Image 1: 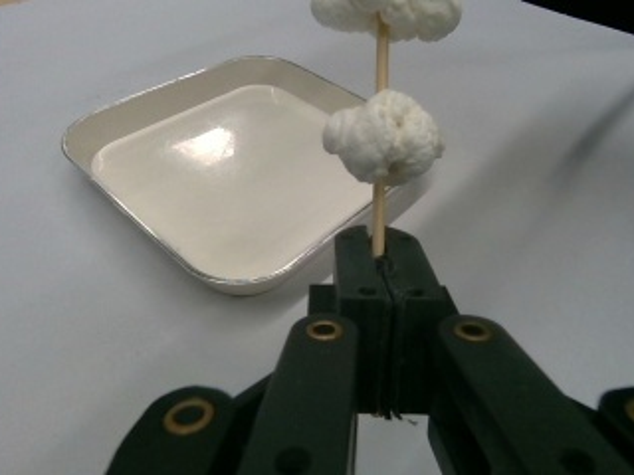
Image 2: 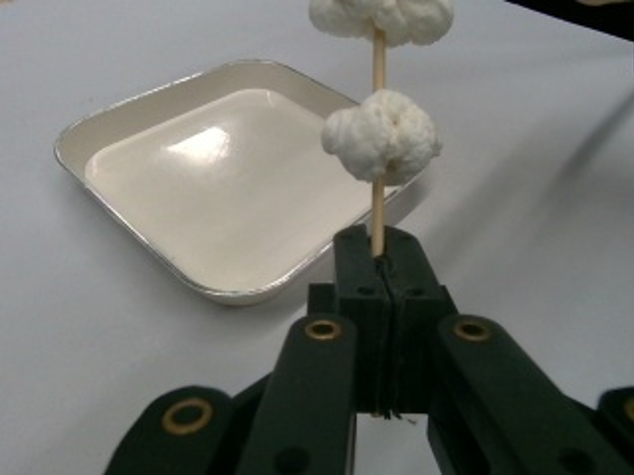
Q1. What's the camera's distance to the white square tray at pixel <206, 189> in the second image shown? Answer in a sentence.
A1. It's 22.3 centimetres away.

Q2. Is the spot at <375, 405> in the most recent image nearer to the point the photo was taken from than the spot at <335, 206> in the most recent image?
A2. Yes.

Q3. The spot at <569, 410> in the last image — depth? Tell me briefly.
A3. Looks like 5.3 centimetres.

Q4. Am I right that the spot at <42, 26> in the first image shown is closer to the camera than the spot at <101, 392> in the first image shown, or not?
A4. No.

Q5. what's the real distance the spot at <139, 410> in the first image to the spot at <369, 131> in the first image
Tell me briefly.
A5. About 12.3 centimetres apart.

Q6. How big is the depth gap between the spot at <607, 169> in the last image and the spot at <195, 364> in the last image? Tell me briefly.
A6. About 10.2 centimetres.

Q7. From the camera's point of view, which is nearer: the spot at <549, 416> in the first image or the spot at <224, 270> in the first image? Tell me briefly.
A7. Looks like the spot at <549, 416> in the first image.

